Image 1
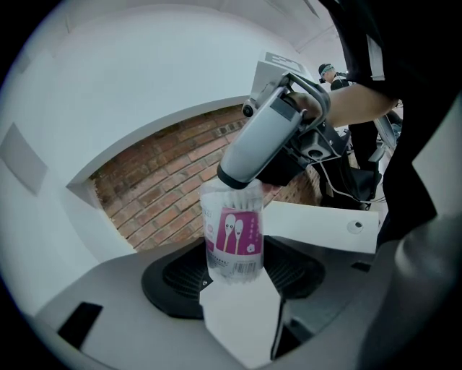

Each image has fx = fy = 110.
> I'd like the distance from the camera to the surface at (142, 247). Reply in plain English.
The camera depth at the surface at (142, 247) is 15.1in.
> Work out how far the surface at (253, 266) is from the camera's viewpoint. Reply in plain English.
The camera depth at the surface at (253, 266) is 2.8in.
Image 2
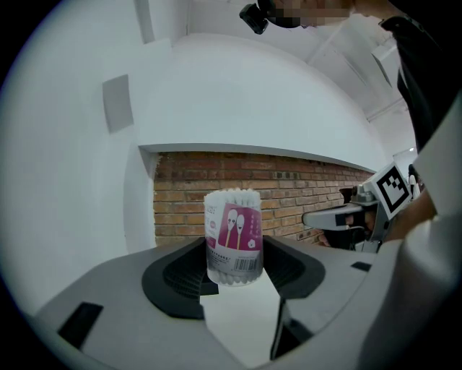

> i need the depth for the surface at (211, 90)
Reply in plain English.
The estimated depth of the surface at (211, 90) from the camera is 18.4in.
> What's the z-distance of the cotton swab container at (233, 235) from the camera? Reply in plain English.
The cotton swab container at (233, 235) lies at roughly 2.8in from the camera.
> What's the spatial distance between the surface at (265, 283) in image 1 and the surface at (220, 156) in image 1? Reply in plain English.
From the surface at (265, 283) in image 1 to the surface at (220, 156) in image 1 it is 24.0in.
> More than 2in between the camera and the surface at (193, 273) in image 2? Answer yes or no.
Yes.
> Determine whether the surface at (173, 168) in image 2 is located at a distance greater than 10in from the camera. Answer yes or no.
Yes.
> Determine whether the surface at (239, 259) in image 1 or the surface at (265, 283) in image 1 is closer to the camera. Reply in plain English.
The surface at (239, 259) in image 1 and the surface at (265, 283) in image 1 differ in depth, and the closer of them is the surface at (239, 259) in image 1.
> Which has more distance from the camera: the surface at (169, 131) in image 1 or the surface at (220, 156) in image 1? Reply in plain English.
As for the surface at (220, 156) in image 1 and the surface at (169, 131) in image 1, the farther away is the surface at (220, 156) in image 1.
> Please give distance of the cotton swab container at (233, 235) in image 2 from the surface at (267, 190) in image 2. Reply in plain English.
Measured in 3D, the distance from the cotton swab container at (233, 235) in image 2 to the surface at (267, 190) in image 2 is 23.3in.
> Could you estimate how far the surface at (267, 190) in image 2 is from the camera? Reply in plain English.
The range from the camera to the surface at (267, 190) in image 2 is 24.6in.
